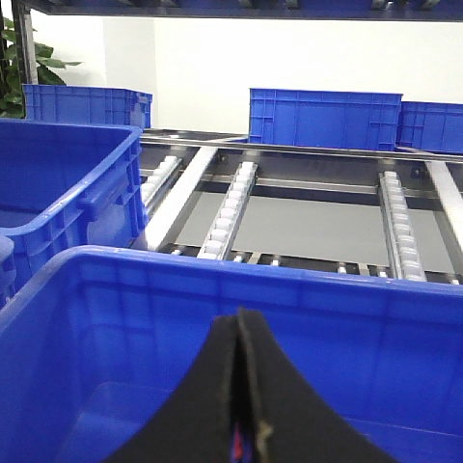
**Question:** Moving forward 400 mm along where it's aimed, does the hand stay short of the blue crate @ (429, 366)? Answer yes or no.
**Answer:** no

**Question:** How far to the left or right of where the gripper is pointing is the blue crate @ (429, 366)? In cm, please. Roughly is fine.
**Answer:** Looks like 16 cm to the right.

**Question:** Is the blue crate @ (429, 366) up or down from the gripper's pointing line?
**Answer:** Shift down.

